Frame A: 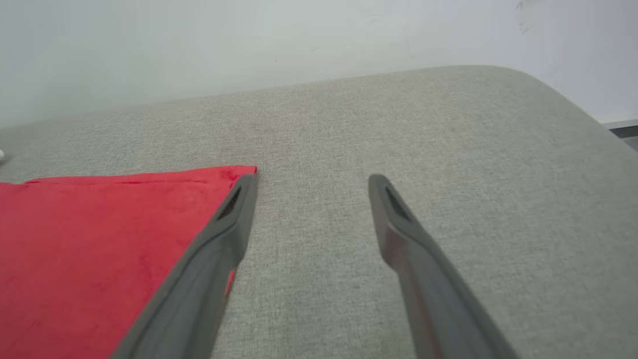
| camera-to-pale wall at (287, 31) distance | 0.45 meters |
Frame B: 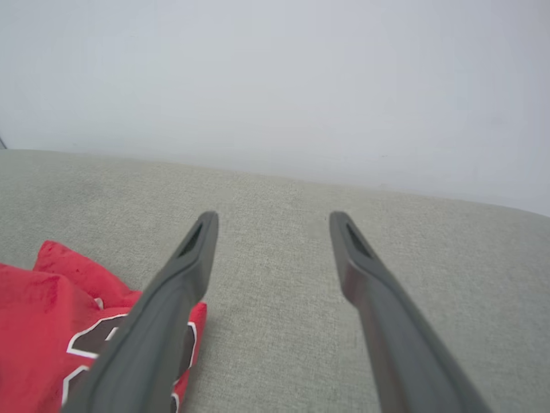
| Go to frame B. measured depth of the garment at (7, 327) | 0.19 meters |
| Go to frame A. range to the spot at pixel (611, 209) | 0.19 meters |
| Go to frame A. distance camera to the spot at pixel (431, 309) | 0.07 meters |
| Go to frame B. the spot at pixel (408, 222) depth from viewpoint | 0.35 meters |
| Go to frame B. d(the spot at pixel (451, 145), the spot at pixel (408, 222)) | 0.25 meters |
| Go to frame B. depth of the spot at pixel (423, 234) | 0.34 meters |
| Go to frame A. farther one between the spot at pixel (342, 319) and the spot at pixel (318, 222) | the spot at pixel (318, 222) |
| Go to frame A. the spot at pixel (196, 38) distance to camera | 0.44 meters |
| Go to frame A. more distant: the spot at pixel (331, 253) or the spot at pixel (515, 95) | the spot at pixel (515, 95) |
